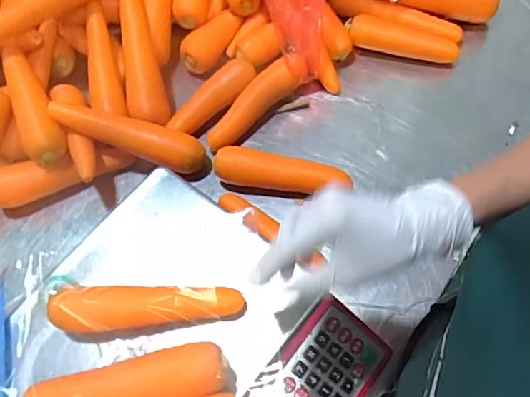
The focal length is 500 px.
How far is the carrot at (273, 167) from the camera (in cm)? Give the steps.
Edges: (212, 159), (351, 187)
Actual size ≈ 17.4 cm
Apparent size = √((351 − 212)² + (187 − 159)²) = 142 px
Distance = focal length × actual size ÷ apparent size = 500 × 17.4 ÷ 142 = 61.3 cm
